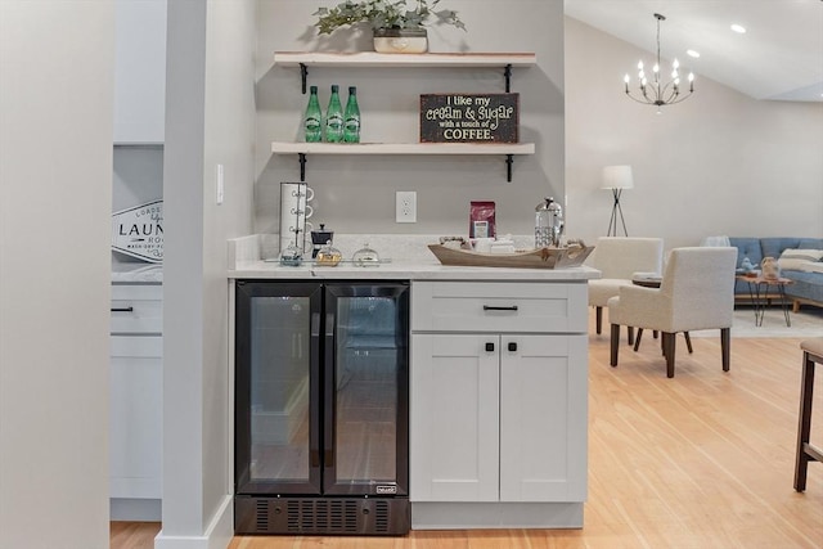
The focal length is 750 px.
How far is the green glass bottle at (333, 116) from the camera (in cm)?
290.4
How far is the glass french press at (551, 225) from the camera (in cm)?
281.8
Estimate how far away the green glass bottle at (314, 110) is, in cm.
290.4
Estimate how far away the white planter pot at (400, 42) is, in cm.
284.8
